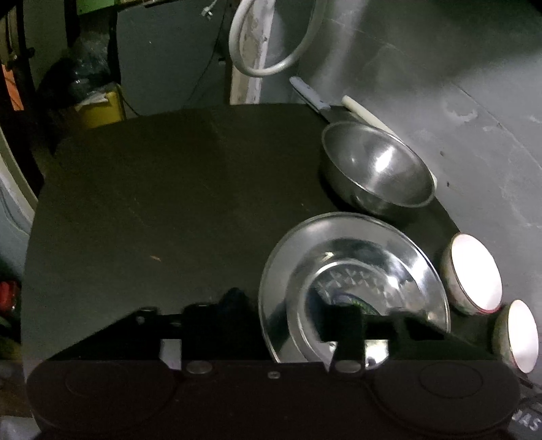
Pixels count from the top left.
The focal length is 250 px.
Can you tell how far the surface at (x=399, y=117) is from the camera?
321 mm
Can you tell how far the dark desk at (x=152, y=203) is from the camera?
233 mm
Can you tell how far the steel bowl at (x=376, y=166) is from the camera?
274 mm
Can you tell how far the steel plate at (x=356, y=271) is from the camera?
194 mm
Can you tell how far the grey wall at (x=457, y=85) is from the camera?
211 mm
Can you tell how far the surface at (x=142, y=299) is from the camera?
177 mm
